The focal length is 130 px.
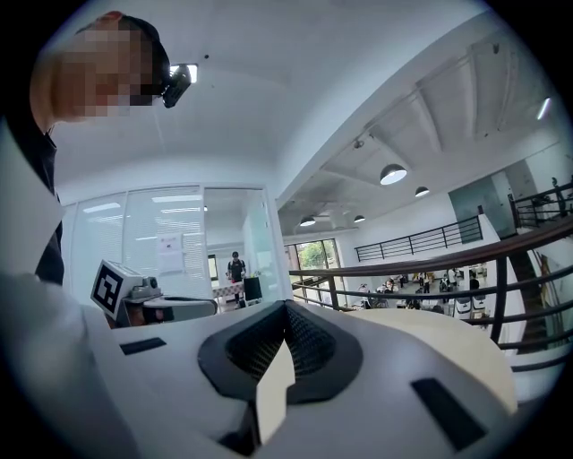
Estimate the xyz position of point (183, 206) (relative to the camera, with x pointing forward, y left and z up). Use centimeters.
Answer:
(146.2, 133.1, 31.6)

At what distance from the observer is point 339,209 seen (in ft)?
15.489

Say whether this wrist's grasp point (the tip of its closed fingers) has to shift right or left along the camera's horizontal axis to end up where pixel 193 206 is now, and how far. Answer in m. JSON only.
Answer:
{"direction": "left", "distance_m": 1.198}

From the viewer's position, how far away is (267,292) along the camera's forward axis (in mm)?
2262

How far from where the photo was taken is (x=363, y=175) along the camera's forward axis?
14.204 feet

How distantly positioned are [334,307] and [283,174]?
1.856 metres

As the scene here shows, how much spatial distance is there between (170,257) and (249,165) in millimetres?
1734

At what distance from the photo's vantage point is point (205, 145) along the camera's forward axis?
177.2 cm

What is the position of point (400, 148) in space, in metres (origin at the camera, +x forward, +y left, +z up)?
(3.112, -3.603, 2.631)

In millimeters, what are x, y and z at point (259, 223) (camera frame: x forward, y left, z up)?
(2270, 477, 130)

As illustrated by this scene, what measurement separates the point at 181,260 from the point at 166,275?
0.839ft

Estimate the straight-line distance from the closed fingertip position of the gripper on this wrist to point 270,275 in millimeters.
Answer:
2054

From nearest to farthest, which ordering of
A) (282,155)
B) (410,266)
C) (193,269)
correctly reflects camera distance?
(410,266)
(193,269)
(282,155)

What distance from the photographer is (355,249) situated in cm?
718.8

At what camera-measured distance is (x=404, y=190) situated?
14.916ft

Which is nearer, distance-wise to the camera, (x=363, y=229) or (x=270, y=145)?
(x=270, y=145)

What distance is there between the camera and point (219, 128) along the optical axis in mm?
1861

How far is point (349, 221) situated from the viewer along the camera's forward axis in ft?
22.306

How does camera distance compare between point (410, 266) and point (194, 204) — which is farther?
point (194, 204)

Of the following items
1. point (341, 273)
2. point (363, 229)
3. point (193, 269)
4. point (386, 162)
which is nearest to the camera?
point (341, 273)

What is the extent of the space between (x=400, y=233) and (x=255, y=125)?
6708 mm

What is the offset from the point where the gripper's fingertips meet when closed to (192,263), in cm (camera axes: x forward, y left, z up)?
(126.3, 110.7, -32.0)

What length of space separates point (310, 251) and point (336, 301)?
16.190 feet

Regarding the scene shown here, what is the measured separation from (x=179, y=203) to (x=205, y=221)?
427mm

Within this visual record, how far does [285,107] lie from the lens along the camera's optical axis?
165.5 cm

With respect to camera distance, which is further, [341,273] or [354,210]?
[354,210]

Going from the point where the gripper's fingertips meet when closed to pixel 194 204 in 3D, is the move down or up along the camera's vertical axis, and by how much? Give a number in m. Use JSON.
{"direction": "up", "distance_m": 0.397}
